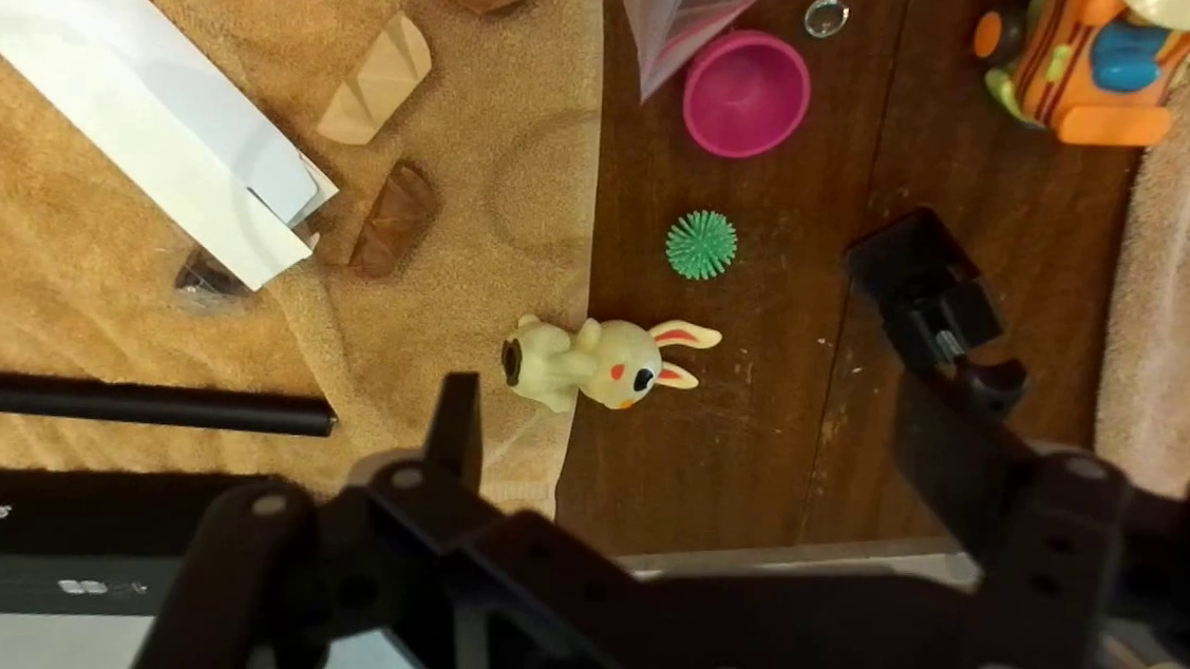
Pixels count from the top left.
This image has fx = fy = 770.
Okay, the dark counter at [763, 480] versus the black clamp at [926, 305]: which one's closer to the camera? black clamp
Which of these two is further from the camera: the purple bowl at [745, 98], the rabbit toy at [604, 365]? rabbit toy
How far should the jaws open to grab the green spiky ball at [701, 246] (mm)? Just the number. 40
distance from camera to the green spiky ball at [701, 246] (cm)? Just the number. 42.4
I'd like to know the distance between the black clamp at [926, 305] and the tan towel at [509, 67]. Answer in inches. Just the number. 9.7
